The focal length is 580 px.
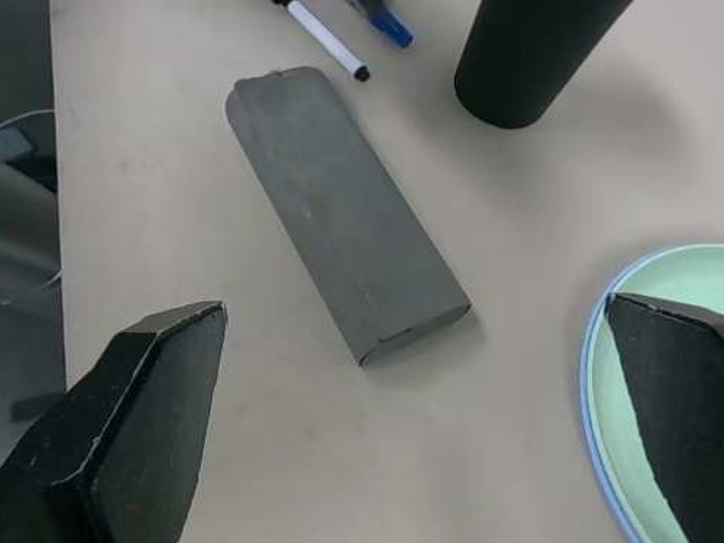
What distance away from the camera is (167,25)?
325 mm

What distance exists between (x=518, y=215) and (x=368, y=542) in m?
0.178

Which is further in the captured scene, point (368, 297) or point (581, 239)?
point (581, 239)

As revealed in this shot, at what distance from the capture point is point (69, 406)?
0.219 ft

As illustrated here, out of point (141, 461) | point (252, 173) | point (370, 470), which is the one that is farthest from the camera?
point (252, 173)

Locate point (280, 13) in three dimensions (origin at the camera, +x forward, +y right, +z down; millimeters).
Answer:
(345, -50, -158)

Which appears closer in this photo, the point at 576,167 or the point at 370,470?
the point at 370,470

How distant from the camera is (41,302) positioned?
1.655 feet

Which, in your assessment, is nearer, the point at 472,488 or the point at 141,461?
the point at 141,461

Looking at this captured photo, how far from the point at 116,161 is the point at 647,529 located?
289 mm

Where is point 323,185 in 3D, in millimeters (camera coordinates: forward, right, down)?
(269, -18, -41)

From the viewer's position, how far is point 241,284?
258 millimetres

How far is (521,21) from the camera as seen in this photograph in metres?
0.267

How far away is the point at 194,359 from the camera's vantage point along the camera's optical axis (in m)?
0.088

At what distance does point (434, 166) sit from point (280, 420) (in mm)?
158

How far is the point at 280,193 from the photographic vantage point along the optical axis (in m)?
0.271

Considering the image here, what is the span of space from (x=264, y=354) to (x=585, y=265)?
17.2 centimetres

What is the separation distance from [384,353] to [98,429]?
19.5cm

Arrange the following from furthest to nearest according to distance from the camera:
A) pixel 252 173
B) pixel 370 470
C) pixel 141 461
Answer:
1. pixel 252 173
2. pixel 370 470
3. pixel 141 461

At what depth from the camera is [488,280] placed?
0.283 metres

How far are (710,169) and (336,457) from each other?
0.294 meters

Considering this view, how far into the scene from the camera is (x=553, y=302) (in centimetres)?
28.6

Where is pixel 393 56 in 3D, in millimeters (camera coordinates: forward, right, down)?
(345, 19, -131)
